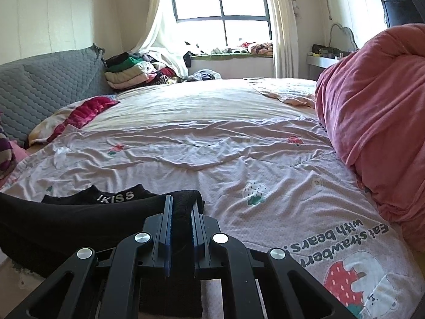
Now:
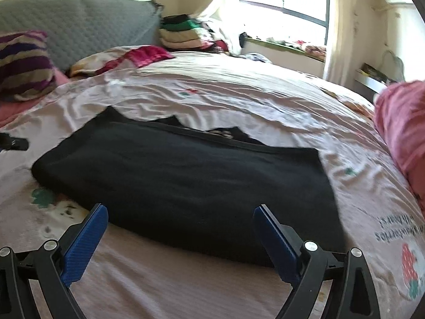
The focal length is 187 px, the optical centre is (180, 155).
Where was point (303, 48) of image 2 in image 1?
[249, 50]
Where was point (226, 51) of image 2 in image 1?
[174, 76]
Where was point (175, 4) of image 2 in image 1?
[119, 40]
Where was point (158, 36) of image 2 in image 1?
[105, 80]
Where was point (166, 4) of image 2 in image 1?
[108, 45]
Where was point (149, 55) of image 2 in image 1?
[93, 109]
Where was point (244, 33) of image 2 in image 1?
[188, 53]
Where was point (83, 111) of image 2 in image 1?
[37, 187]
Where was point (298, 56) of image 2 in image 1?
[246, 59]
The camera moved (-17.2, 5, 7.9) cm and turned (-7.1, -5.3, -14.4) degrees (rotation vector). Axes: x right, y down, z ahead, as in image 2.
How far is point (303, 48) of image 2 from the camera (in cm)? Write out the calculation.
Same point in image 1: (249, 50)
Lens distortion: too large to triangulate
Estimated depth ~ 198.3 cm
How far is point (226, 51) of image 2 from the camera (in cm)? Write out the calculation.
Same point in image 1: (174, 76)
Lens distortion: too large to triangulate
Estimated depth ~ 202.5 cm
